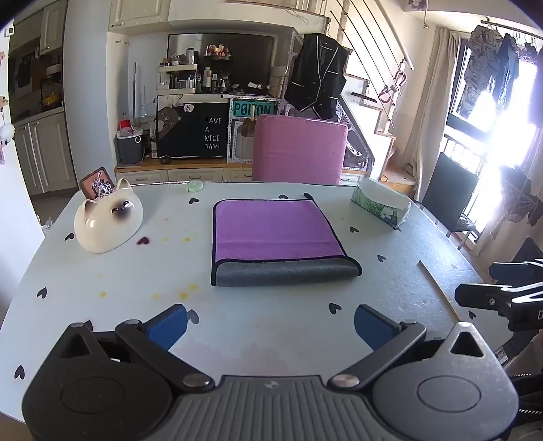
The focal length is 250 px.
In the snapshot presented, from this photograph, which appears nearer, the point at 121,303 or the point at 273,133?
the point at 121,303

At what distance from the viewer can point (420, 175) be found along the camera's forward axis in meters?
2.545

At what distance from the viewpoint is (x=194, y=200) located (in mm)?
669

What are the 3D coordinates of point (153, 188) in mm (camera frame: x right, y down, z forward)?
(-356, -179, 697)

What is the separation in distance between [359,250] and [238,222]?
12.01 inches

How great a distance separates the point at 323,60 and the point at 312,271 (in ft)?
6.178

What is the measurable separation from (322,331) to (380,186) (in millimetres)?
515

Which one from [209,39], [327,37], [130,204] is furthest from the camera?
[209,39]

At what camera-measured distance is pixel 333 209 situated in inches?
28.50

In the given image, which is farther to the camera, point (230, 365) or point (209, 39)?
point (209, 39)

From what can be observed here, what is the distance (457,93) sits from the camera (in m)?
1.874

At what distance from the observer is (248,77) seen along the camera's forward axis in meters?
1.976

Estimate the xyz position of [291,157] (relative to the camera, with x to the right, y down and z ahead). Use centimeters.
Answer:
(16.1, -69.7, 188.0)

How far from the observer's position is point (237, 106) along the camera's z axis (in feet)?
5.819

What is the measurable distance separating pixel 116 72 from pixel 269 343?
235.0 cm

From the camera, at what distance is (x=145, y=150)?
2011mm

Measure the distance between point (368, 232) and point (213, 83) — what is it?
180.1cm

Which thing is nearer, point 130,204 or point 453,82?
point 130,204

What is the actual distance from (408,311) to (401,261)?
163mm

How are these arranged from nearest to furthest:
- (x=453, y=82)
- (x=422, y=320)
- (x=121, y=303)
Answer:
1. (x=121, y=303)
2. (x=422, y=320)
3. (x=453, y=82)

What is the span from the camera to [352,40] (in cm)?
147.9

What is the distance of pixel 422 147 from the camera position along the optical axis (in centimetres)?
247.3

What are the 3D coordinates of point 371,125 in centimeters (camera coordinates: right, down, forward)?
(95.0, -115.5, 205.0)
